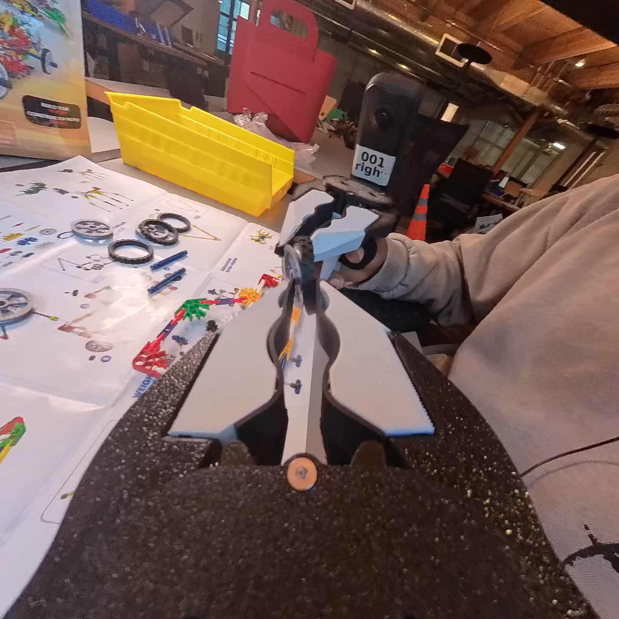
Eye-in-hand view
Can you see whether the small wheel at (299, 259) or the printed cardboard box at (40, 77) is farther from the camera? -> printed cardboard box
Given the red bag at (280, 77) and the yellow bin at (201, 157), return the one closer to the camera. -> yellow bin
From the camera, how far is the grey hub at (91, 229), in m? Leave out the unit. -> 0.299
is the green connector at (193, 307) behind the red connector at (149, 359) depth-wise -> Yes
